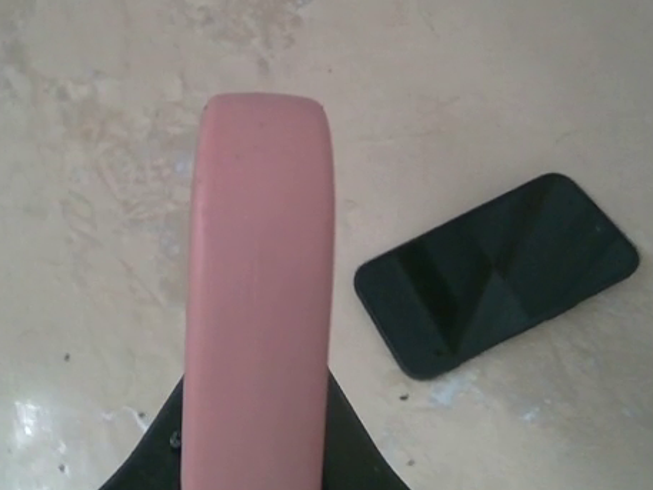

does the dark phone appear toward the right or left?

right

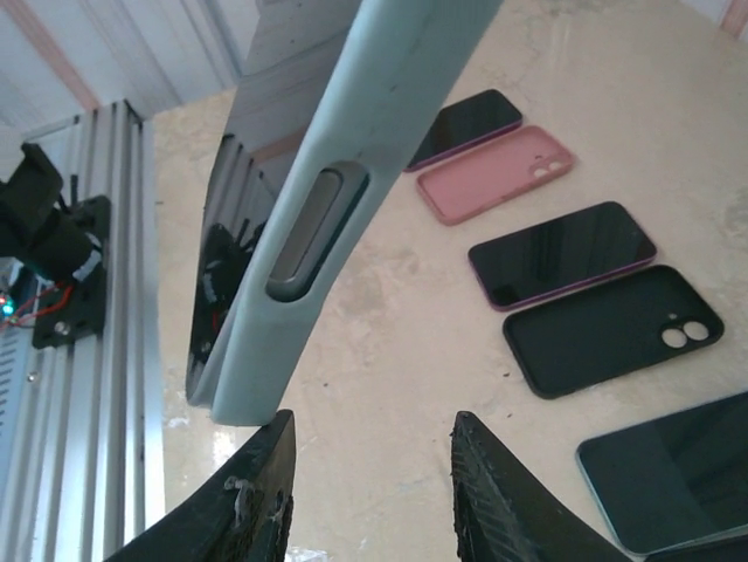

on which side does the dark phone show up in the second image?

right

